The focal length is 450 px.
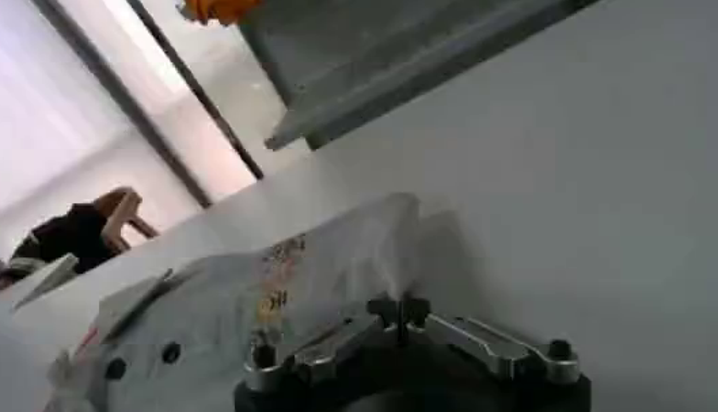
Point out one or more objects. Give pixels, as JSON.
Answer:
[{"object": "shirt", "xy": [232, 320]}]

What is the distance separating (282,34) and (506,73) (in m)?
1.105

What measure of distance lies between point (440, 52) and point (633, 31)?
677mm

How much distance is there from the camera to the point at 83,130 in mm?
1987

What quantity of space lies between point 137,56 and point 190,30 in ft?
0.867

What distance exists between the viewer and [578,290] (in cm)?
20.1

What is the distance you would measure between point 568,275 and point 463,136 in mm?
221

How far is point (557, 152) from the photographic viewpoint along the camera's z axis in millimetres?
304

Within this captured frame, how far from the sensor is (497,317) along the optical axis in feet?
0.704

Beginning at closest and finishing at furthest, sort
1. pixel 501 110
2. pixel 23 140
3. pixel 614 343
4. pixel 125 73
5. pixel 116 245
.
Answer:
pixel 614 343, pixel 501 110, pixel 116 245, pixel 125 73, pixel 23 140

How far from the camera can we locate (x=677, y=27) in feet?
1.174

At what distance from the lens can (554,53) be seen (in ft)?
1.501

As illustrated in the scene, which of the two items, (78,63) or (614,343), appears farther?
(78,63)

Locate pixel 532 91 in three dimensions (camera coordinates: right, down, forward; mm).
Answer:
(162, -107, 410)

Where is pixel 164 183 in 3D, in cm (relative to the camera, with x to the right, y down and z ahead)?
(-86.7, -10.0, 207.0)

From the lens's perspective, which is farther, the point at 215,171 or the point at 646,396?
the point at 215,171

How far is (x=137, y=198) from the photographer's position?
1.770 m

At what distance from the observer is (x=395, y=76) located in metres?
1.081
